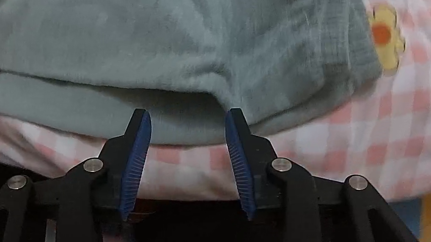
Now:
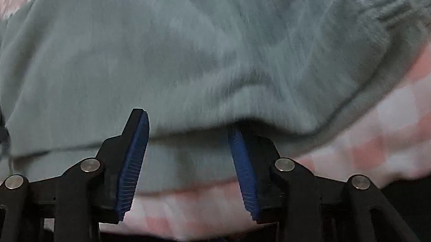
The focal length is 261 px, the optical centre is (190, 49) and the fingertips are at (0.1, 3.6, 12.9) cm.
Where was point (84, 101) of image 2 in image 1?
[62, 36]
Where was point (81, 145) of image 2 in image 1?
[38, 75]
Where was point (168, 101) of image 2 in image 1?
[144, 64]
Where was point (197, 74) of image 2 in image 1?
[178, 52]
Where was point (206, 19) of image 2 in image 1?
[200, 17]
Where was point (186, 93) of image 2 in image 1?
[163, 62]
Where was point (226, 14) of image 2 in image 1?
[218, 21]
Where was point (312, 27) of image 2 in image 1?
[274, 54]
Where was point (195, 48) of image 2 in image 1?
[186, 34]
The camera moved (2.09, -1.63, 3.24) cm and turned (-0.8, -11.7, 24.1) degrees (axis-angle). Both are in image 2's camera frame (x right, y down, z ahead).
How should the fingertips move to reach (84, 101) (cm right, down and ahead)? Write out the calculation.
Match in image 1: (62, 36)
Lens distortion: large, but it mostly cancels out here
With the camera's turn undone = (62, 36) rotated by (0.8, 11.7, -24.1) degrees = (126, 72)
Parallax in x = 126 - 84 = 42 px
Pixels from centre = 126 - 190 = -64 px
Depth = (focal length * move right - pixels from centre * move ahead) / parallax = (261 * 2.09 - (-64) * 3.24) / 42 = (545.49 - (-207.36)) / 42 = 752.85 / 42 = 17.9 cm
Right of the camera: about -7.8 cm
Down from the camera: about 3.9 cm
Offset = (right, down, depth) - fingertips = (-7.8, 3.9, 17.9) - (0.1, 3.6, 12.9) = (-7.9, 0.3, 5.0) cm
Between the fingers? no
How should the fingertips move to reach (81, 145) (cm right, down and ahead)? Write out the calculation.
Match in image 1: (38, 75)
Lens distortion: large, but it mostly cancels out here
With the camera's turn undone = (38, 75) rotated by (0.8, 11.7, -24.1) degrees = (122, 114)
Parallax in x = 122 - 81 = 41 px
Pixels from centre = 122 - 190 = -68 px
Depth = (focal length * move right - pixels from centre * move ahead) / parallax = (261 * 2.09 - (-68) * 3.24) / 41 = (545.49 - (-220.32)) / 41 = 765.81 / 41 = 18.7 cm
Right of the camera: about -8.8 cm
Down from the camera: about 7.8 cm
Offset = (right, down, depth) - fingertips = (-8.8, 7.8, 18.7) - (0.1, 3.6, 12.9) = (-8.9, 4.2, 5.8) cm
Between the fingers? no
